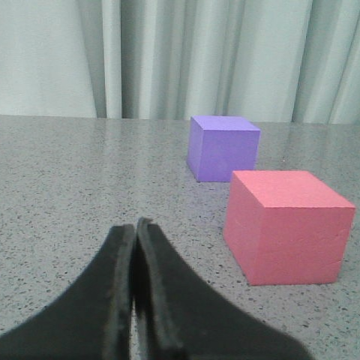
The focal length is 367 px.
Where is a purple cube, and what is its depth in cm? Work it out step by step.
Position in the image: (224, 147)
Endpoints: (188, 148), (258, 150)
Span in the image = √((258 - 188)² + (150 - 148)²) = 70 px
Actual span ≈ 8.0 cm
Depth = focal length · actual span / span in the image = 367 · 8.0 / 70 = 41.9 cm
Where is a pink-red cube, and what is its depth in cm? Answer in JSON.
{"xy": [288, 225], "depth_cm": 23.2}
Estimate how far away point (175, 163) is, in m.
0.452
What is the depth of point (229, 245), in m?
0.286
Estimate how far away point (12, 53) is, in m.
0.608
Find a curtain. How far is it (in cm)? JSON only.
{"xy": [43, 56], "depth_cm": 61.0}
